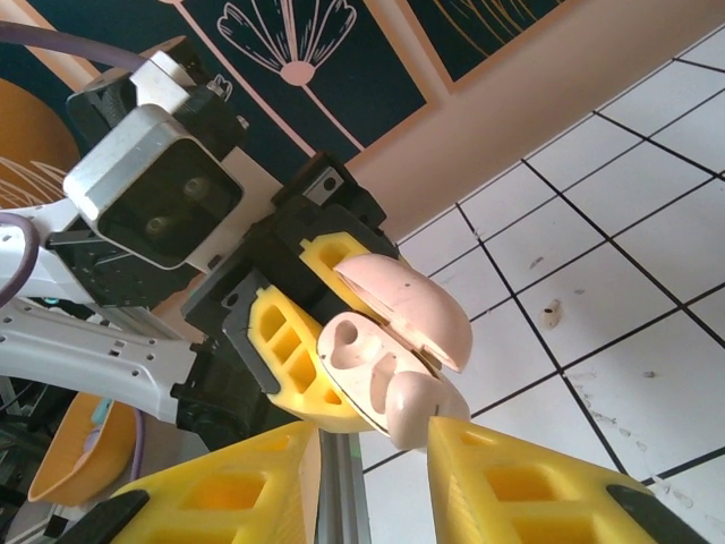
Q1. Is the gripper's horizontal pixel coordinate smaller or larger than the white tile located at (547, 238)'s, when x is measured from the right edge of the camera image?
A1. Larger

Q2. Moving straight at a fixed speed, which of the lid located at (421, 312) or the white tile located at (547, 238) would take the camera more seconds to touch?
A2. The white tile

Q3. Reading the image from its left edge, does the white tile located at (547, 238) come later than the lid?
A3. Yes

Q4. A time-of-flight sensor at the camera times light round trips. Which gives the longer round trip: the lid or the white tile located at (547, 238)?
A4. The white tile

